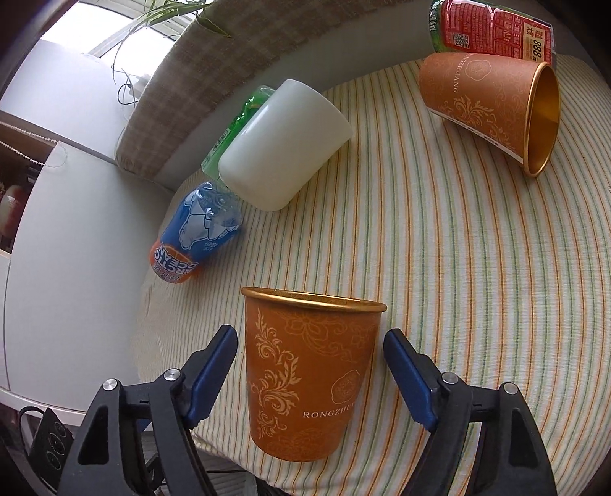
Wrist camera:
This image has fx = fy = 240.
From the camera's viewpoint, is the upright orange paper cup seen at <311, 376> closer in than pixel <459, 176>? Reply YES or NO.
YES

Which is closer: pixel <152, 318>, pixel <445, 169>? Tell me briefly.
That would be pixel <445, 169>.

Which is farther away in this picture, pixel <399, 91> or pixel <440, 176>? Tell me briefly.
Pixel <399, 91>.

